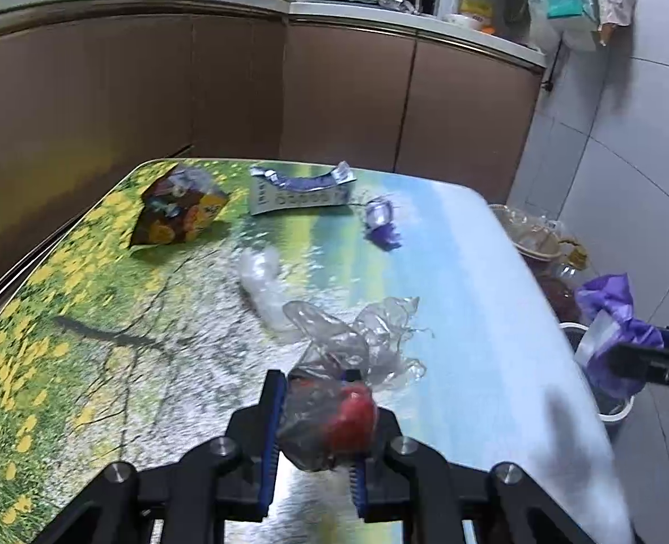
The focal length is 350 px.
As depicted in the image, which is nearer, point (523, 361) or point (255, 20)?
point (523, 361)

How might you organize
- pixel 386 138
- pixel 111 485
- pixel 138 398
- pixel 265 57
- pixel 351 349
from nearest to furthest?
pixel 111 485, pixel 351 349, pixel 138 398, pixel 265 57, pixel 386 138

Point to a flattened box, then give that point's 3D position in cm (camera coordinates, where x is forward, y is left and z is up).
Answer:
[302,190], at (39.8, 3.6, 9.5)

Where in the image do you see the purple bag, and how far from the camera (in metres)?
[608, 315], 0.154 metres

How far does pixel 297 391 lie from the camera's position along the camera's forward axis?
0.109 metres

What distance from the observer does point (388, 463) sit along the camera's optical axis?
0.246ft

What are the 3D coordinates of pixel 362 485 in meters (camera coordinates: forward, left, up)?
(0.071, -0.007, -0.050)

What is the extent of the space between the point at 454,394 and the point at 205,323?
0.661 feet

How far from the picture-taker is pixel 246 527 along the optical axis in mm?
149

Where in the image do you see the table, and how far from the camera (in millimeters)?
(489,304), 326 millimeters

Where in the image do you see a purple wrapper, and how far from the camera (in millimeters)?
(382, 221), 379 millimeters

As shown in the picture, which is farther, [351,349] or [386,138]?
[386,138]

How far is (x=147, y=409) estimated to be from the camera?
196 millimetres

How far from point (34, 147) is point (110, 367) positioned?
334mm

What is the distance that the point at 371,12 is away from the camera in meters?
0.908

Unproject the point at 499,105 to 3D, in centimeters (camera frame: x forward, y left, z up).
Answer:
(100.3, -57.1, 57.6)

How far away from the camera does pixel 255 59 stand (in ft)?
2.849

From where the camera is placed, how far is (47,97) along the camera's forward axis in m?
0.294

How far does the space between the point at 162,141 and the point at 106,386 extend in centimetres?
54.6

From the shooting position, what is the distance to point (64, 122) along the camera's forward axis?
1.118 feet

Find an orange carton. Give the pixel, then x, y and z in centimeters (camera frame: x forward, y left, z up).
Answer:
[180, 210], at (32.0, 15.2, 6.3)

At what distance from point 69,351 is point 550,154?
3.983ft
